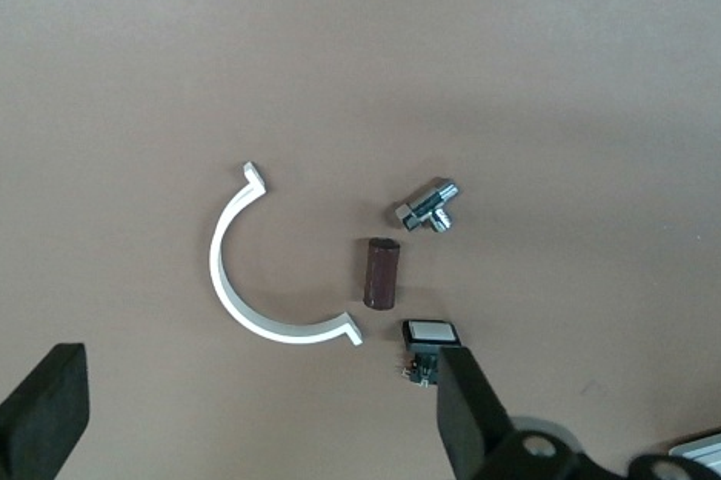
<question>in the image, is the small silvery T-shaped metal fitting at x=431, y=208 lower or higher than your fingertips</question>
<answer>higher</answer>
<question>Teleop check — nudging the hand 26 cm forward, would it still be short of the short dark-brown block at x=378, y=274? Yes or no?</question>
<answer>yes</answer>
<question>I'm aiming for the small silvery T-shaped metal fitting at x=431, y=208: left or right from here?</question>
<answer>right</answer>
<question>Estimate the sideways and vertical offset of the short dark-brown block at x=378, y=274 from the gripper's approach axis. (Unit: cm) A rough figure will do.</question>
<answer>8 cm right, then 8 cm down</answer>
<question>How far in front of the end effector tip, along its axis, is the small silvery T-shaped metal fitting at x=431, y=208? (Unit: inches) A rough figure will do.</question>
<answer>15 in</answer>
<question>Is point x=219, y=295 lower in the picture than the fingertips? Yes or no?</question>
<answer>no</answer>
